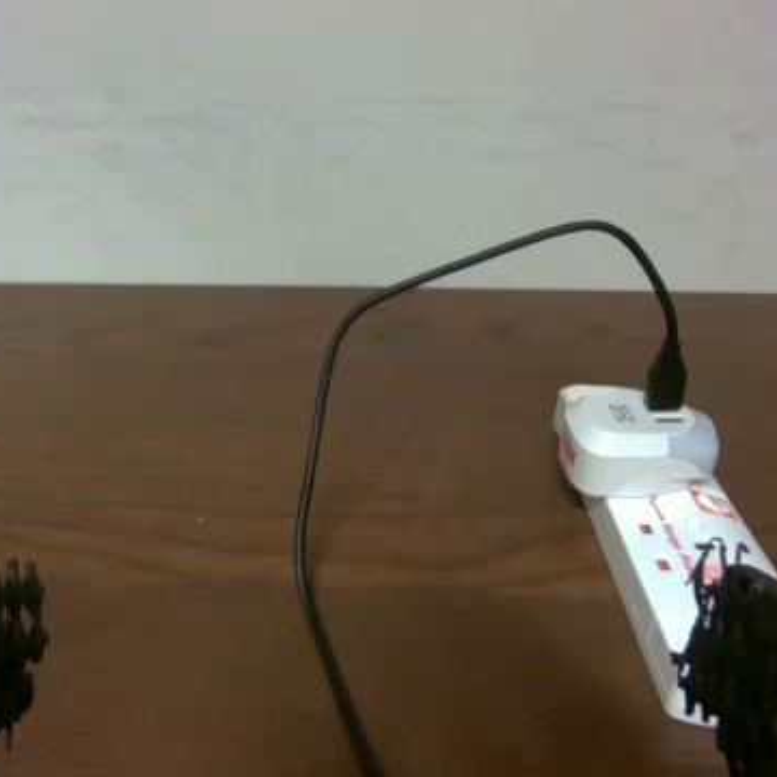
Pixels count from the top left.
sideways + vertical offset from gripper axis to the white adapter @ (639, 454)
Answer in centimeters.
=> 13.7 cm right and 9.3 cm down.
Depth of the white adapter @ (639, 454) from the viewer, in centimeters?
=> Around 32.5 cm.
